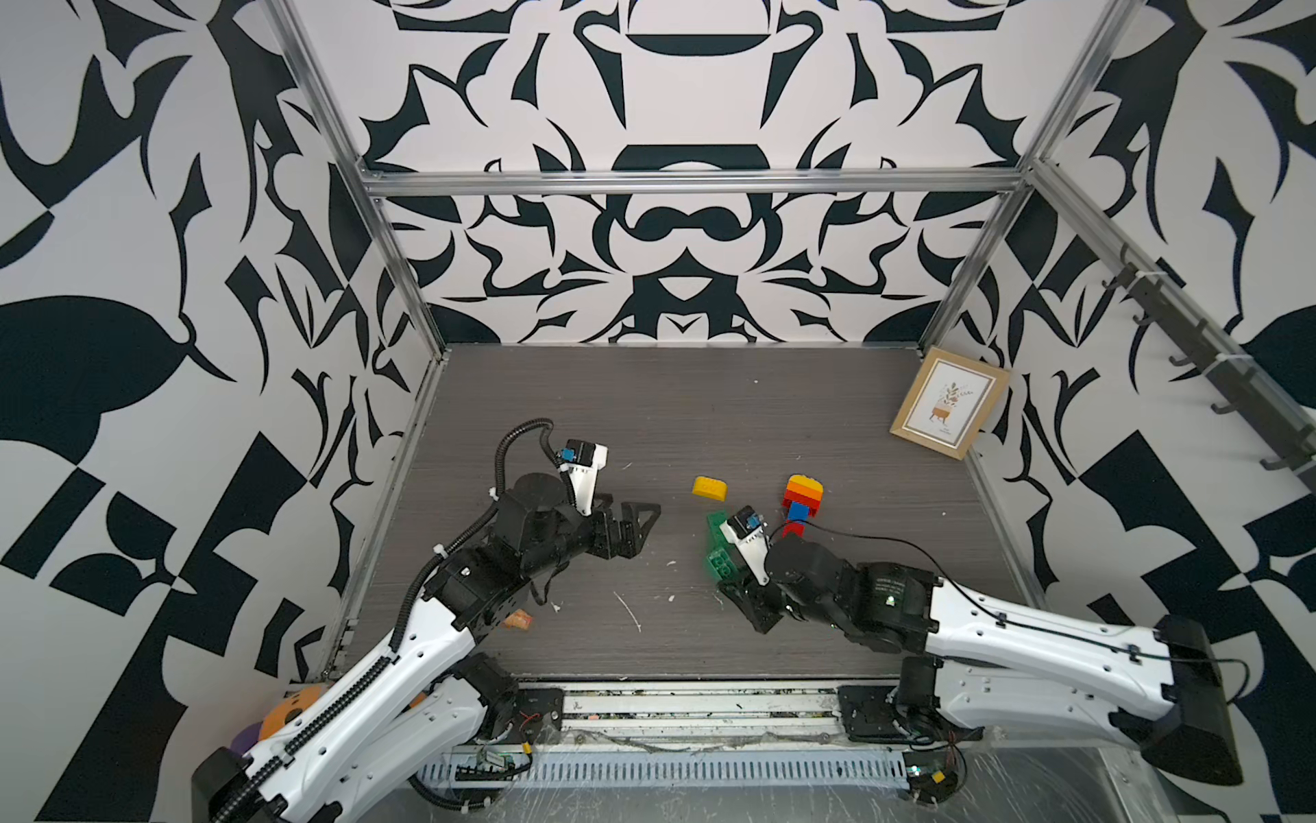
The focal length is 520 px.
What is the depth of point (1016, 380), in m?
0.969
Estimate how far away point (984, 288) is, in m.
1.082
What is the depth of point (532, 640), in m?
0.834
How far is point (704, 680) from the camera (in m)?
0.808
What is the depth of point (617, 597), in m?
0.869
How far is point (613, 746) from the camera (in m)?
0.732
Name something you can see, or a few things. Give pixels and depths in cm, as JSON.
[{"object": "wooden framed picture", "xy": [952, 396], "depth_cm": 100.9}, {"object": "aluminium base rail", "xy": [596, 714], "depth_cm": 76.6}, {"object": "white slotted cable duct", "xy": [854, 766], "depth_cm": 72.2}]
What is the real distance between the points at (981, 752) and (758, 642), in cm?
32.7
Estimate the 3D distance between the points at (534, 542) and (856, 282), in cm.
91.8
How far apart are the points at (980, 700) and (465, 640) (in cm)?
58.0
